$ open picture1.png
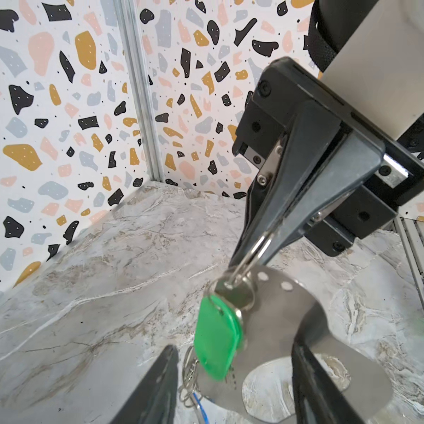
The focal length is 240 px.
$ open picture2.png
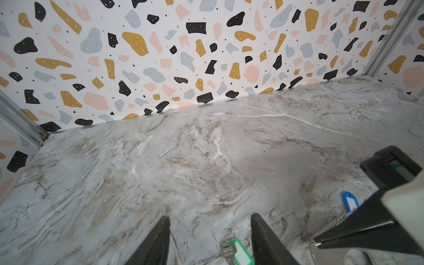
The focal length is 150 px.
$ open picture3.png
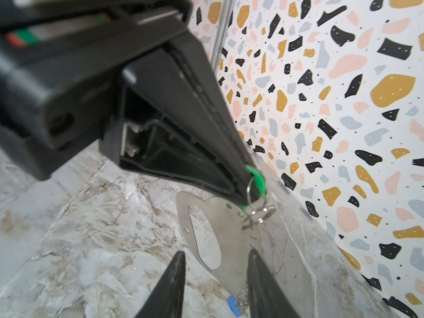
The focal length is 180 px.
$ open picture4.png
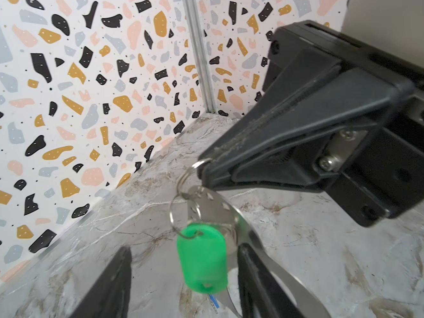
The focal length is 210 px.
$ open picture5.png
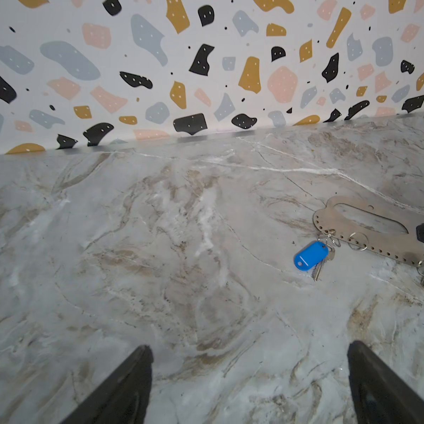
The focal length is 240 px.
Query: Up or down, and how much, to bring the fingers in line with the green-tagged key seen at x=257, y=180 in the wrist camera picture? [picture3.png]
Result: up by 1.5 inches
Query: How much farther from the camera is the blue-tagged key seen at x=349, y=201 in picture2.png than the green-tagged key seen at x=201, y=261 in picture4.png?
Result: 6.6 inches
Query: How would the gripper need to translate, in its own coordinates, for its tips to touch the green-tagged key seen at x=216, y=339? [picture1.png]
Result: left by 0.2 inches, up by 0.4 inches, forward by 0.0 inches
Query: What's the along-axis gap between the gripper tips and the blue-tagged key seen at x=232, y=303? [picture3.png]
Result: approx. 4.3 inches
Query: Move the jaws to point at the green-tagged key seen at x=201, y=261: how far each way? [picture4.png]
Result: right by 0.4 inches, down by 0.1 inches
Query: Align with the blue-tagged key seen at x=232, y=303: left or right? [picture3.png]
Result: right
